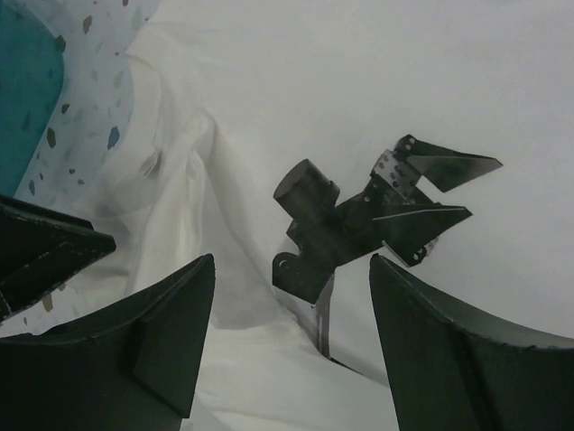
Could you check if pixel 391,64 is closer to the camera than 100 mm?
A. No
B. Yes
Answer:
A
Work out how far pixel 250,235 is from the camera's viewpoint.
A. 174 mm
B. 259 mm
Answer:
B
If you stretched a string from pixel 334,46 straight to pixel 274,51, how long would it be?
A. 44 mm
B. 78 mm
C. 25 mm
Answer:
A
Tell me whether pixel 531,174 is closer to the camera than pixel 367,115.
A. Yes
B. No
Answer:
A
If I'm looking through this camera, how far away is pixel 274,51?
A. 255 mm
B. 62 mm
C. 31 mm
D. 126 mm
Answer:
A
